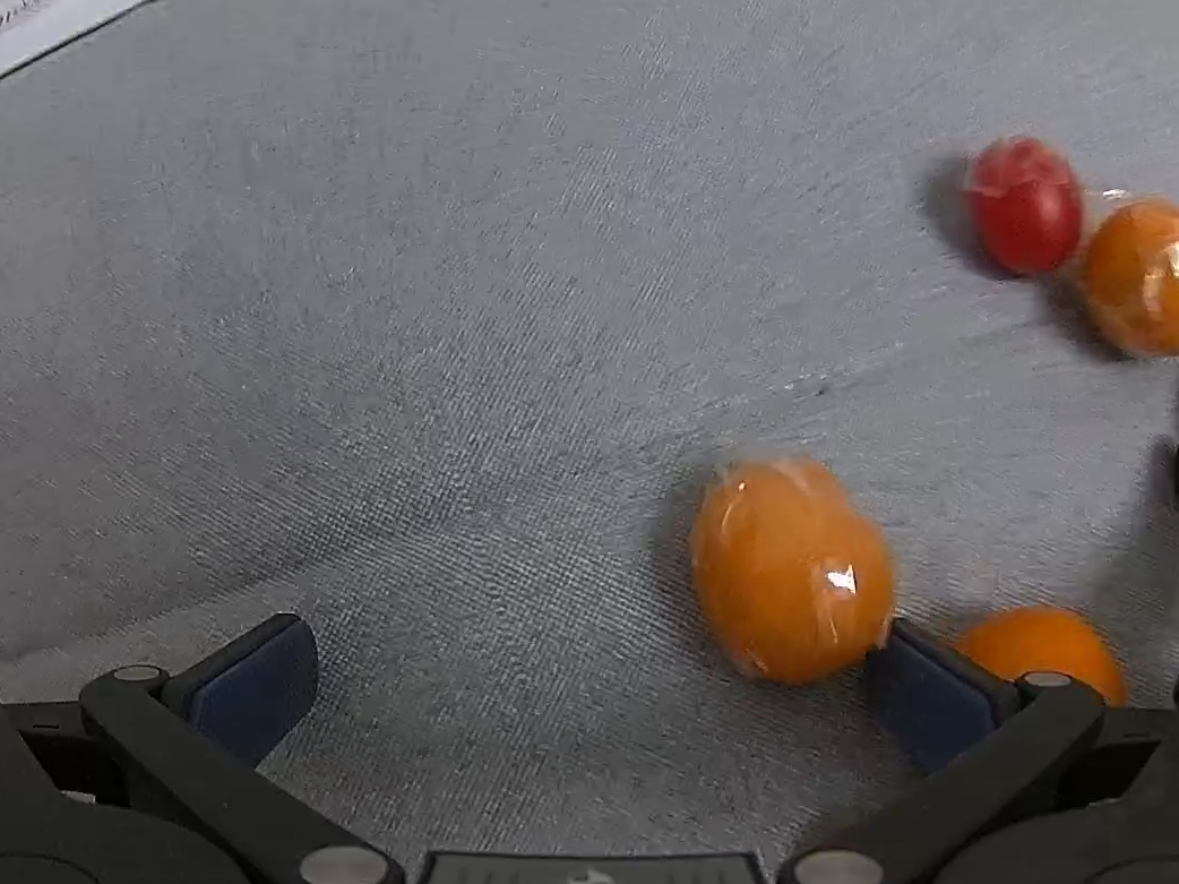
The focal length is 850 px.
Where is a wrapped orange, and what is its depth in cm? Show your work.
Position in the image: (784, 571)
Edges: (709, 634), (858, 512)
Size in pixels = √((858 − 709)² + (634 − 512)²) = 193 px
Physical size ≈ 3.3 cm
Depth = focal length × physical size / size in pixels = 850 × 3.3 / 193 = 14.5 cm
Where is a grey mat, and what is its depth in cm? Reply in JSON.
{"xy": [450, 252], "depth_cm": 18.7}
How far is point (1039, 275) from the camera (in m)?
0.177
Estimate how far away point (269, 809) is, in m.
0.068
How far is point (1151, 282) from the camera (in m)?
0.154
